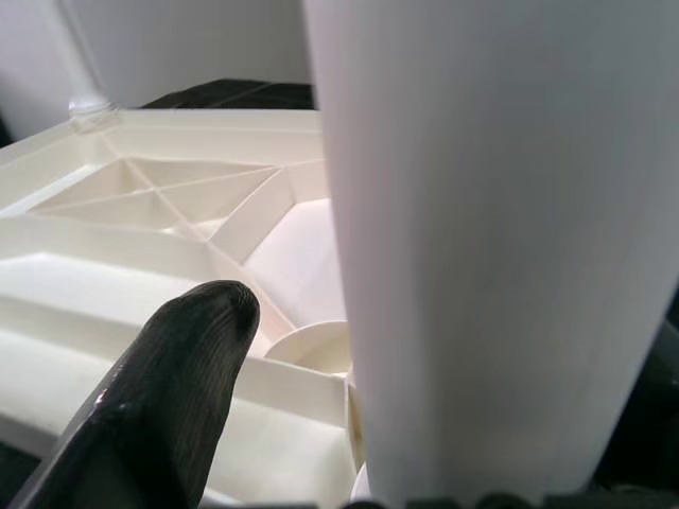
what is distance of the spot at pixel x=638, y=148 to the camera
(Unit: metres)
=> Close to 0.046 metres.
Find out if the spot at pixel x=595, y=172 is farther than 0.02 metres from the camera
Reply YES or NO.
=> YES
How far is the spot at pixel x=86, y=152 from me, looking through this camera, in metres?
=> The spot at pixel x=86, y=152 sits about 0.391 metres away.
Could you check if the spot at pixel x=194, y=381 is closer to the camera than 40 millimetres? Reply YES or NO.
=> NO
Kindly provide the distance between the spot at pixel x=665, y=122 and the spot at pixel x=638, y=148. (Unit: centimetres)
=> Estimated: 0.3 centimetres.
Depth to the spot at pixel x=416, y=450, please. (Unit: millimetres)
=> 68 millimetres, roughly.
